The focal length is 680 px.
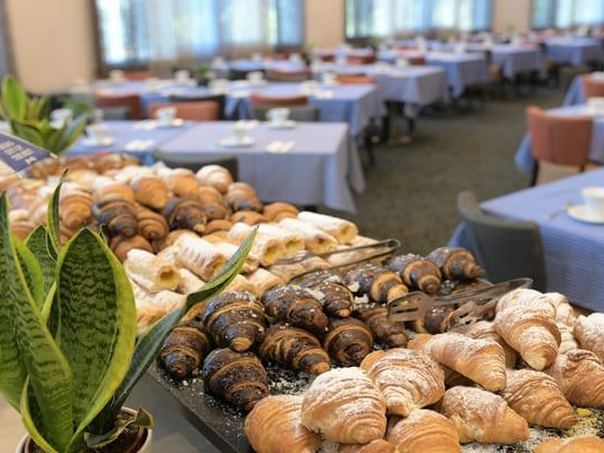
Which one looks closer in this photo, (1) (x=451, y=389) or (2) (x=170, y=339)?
(1) (x=451, y=389)

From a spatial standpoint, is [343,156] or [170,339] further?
[343,156]

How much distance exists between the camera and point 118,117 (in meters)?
4.35

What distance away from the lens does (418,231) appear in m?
3.86

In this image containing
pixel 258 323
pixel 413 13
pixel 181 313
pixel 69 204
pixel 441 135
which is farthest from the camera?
pixel 413 13

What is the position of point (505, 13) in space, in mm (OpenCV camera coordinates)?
(3741, -3919, 12300)

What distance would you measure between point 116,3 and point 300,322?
683 centimetres

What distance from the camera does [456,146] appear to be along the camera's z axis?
6.14m

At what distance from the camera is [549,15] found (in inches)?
502

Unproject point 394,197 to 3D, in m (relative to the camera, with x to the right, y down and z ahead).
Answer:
(0.64, -0.20, 4.61)

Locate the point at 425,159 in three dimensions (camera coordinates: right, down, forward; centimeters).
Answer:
(105, -57, 571)

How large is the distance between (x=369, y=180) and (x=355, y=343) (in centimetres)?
412

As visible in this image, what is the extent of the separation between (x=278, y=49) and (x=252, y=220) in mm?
7711

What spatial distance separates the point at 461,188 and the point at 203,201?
3.39 m

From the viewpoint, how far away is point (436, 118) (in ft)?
24.9

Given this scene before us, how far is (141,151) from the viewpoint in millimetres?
3143

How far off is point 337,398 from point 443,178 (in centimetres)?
448

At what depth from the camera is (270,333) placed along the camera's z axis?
3.33 feet

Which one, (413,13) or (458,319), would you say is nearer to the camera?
(458,319)

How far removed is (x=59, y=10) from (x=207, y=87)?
191 centimetres

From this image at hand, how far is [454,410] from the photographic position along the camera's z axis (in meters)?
0.81

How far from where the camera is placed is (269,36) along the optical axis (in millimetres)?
8860

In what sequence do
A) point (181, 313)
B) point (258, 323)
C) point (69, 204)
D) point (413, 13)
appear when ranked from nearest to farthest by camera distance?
point (181, 313), point (258, 323), point (69, 204), point (413, 13)
